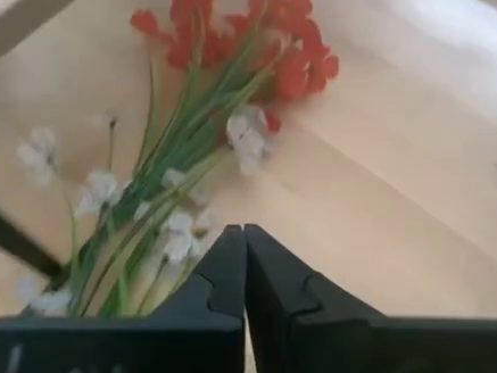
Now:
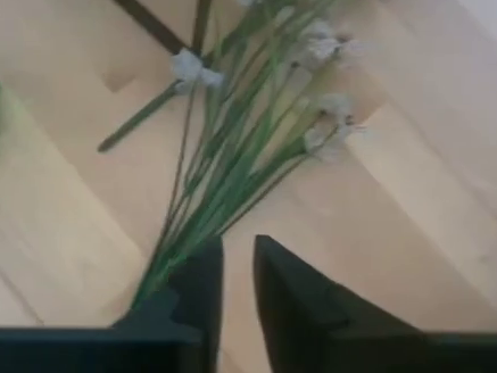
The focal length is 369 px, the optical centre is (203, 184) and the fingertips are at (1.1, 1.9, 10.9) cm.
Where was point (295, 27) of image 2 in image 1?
[156, 219]
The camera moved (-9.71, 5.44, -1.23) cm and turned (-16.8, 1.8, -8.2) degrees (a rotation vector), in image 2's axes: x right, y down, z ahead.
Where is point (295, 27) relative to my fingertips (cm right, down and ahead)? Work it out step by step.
Same point in image 1: (156, 219)
Lens distortion: small
With the camera's turn undone = (156, 219) rotated by (16.8, -1.8, 8.2) degrees = (146, 102)
Parallax in x = 146 - 295 = -149 px
Pixels from centre = 146 - 203 = -57 px
Depth = (focal length * move right - pixels from centre * move ahead) / parallax = (369 * (-9.71) - (-57) * (-1.23)) / (-149) = (-3582.99 - 70.11) / (-149) = -3653.1 / (-149) = 24.5 cm
Right of the camera = (x - centre x) * depth / focal length = (295 - 203) * 24.5 / 369 = 6.1 cm
Down from the camera = (y - centre y) * depth / focal length = (27 - 184) * 24.5 / 369 = -10.4 cm
From the fingertips = (right, down, depth) - fingertips = (6.1, -10.4, 24.5) - (1.1, 1.9, 10.9) = (5.0, -12.3, 13.6) cm
Would the fingertips close on that exact spot? no
